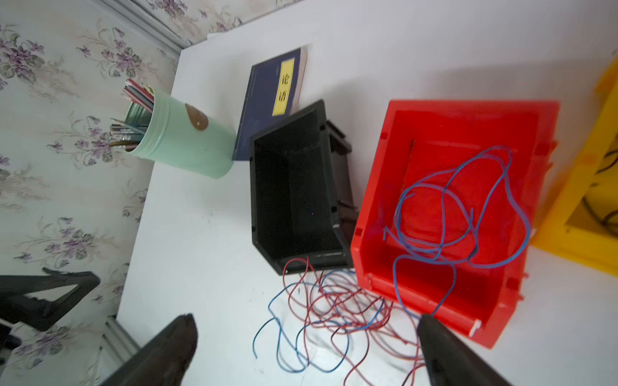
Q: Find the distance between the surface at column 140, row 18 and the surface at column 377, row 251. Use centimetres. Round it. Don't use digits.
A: seventy-seven centimetres
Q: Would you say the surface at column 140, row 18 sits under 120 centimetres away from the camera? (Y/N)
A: Y
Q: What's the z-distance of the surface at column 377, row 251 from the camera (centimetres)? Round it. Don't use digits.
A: twenty-six centimetres
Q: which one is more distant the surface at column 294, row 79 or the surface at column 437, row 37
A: the surface at column 294, row 79
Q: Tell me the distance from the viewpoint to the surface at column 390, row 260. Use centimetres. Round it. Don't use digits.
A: twenty-eight centimetres
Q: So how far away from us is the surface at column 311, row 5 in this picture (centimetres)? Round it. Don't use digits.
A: forty-three centimetres
